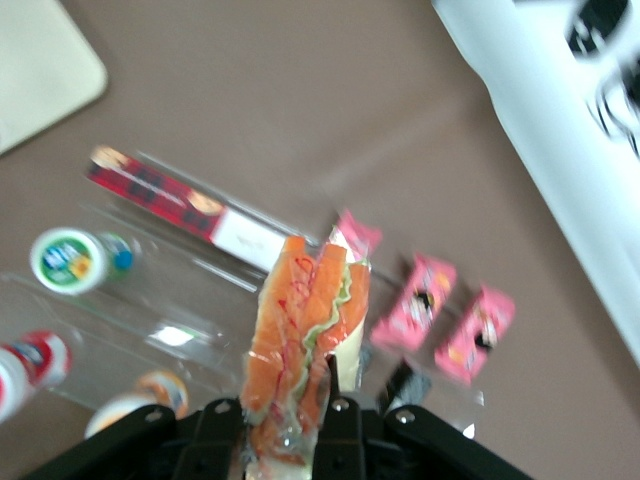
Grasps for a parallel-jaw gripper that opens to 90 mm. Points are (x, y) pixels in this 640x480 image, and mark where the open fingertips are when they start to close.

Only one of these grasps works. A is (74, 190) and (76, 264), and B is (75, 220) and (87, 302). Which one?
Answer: B

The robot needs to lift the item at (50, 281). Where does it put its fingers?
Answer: [[82, 220], [86, 302]]

